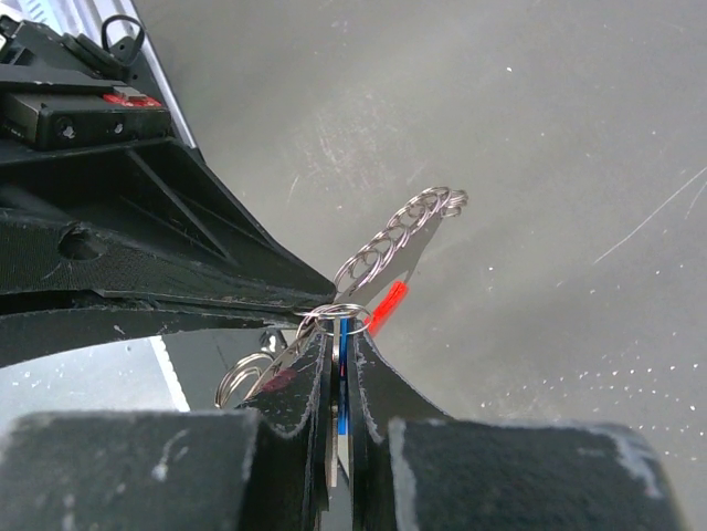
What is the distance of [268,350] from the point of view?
0.402 metres

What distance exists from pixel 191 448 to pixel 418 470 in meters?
0.017

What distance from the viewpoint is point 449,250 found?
0.367 meters

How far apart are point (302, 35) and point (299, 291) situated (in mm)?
359

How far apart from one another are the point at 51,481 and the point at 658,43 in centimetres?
44.4

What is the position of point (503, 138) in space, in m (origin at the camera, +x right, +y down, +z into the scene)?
(0.125, -0.109, 0.361)

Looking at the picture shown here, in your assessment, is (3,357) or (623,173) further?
(623,173)

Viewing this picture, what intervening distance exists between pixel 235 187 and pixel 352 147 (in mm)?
122

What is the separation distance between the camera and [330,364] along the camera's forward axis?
0.104 meters

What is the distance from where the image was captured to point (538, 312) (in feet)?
1.135

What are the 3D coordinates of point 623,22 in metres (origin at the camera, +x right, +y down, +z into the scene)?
(0.216, -0.197, 0.342)

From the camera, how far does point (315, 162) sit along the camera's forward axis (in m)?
0.402

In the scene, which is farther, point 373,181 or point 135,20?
point 135,20

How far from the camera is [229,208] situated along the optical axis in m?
0.151

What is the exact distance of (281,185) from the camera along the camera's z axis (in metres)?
0.410

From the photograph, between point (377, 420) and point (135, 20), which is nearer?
point (377, 420)

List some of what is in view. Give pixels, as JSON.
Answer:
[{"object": "red-headed key", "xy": [384, 308]}, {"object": "keyring", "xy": [335, 314]}, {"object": "blue-headed key", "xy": [344, 381]}]

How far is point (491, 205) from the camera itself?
1.182 ft
